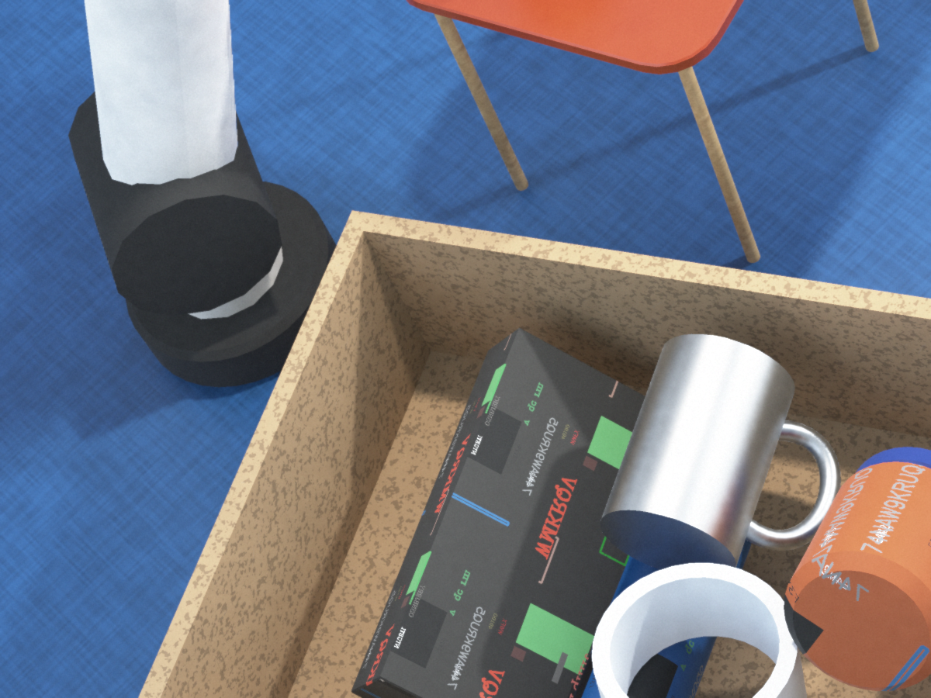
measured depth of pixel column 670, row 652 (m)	1.29
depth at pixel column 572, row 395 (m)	1.37
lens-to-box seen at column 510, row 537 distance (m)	1.33
